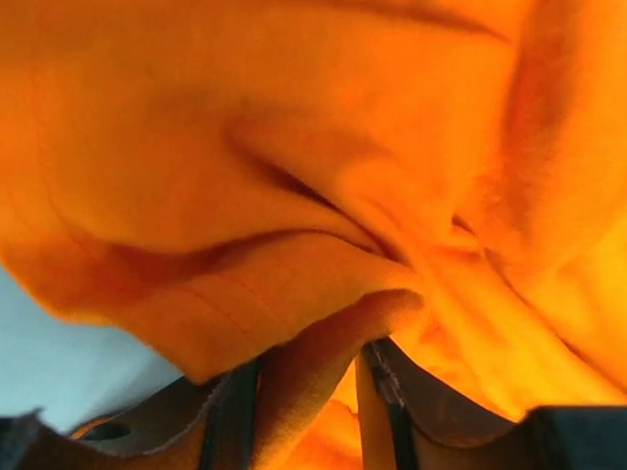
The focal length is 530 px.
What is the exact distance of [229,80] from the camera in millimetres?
110

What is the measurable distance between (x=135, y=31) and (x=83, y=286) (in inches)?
2.19

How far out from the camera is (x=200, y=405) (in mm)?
86

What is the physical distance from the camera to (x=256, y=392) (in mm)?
127

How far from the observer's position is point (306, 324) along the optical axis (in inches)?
4.76

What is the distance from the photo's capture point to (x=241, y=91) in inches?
4.41

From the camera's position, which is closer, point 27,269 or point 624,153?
point 27,269

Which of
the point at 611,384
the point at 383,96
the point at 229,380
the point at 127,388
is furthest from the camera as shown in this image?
the point at 611,384

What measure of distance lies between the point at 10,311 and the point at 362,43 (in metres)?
0.10

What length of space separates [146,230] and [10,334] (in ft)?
0.14

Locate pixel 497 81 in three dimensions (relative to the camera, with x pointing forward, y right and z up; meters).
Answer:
(0.129, 0.045, 0.037)

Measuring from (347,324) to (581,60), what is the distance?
0.08 meters

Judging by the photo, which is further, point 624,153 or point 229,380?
point 624,153

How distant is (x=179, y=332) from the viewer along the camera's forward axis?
0.371 feet

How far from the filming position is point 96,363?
0.14m

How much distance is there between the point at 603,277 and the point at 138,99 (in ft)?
0.46

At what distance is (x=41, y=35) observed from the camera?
97mm

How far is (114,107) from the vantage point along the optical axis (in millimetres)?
105

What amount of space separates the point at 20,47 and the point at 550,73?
11.4 cm

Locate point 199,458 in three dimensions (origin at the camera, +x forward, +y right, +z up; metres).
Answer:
(0.067, -0.015, -0.029)

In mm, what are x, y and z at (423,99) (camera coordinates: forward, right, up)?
(123, 25, 31)

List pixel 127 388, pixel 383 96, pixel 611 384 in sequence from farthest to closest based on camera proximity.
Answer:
pixel 611 384, pixel 127 388, pixel 383 96

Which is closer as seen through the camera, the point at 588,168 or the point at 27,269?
the point at 27,269
